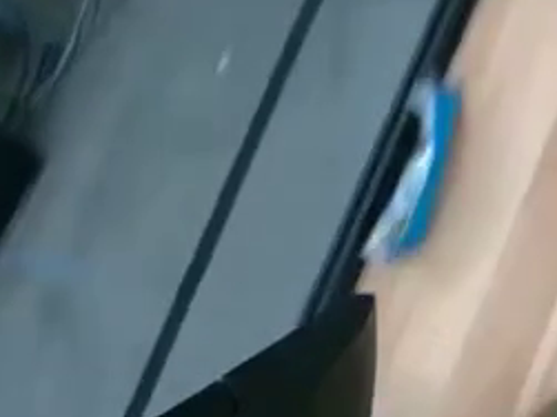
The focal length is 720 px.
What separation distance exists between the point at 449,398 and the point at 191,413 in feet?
1.262

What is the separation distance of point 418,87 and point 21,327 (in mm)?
2241

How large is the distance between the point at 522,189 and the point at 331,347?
0.381 metres

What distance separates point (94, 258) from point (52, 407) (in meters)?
0.442

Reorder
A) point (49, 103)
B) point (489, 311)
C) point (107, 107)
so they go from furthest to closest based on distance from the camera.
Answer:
1. point (49, 103)
2. point (107, 107)
3. point (489, 311)

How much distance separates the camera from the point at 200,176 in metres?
2.147

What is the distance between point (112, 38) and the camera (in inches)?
111.56

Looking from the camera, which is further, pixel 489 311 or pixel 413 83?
pixel 413 83

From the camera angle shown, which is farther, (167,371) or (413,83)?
(167,371)

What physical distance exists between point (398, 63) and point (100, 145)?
4.005 feet

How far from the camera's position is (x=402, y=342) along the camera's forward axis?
46.3 centimetres

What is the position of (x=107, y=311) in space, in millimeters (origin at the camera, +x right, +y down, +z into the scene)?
(-472, 296, 2211)

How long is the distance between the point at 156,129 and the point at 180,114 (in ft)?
0.367

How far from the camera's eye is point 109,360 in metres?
2.123

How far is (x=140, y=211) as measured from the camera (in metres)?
2.282

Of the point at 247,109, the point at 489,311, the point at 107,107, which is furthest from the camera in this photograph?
the point at 107,107

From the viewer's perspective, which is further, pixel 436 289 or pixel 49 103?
pixel 49 103

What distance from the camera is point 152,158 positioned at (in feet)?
7.726

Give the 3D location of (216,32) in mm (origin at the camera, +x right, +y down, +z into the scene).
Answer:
(-187, -565, 2384)

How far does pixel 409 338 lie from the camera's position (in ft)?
1.513

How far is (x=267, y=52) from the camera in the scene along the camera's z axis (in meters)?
2.154

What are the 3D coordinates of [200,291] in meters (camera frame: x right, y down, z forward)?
(-0.191, 0.218, 1.970)

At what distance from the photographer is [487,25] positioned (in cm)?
49.7
